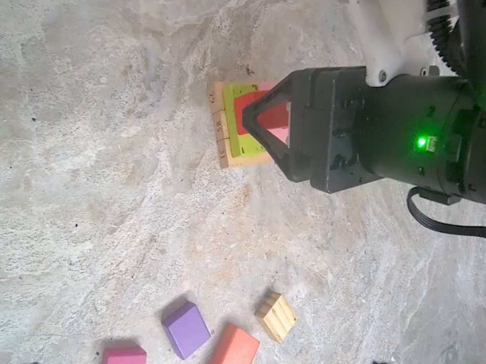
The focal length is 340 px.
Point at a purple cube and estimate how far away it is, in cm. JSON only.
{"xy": [185, 325], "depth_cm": 28.0}
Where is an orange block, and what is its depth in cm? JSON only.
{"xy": [233, 358], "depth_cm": 29.7}
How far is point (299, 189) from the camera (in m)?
0.366
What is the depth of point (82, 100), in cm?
27.3
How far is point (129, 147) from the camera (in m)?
0.287
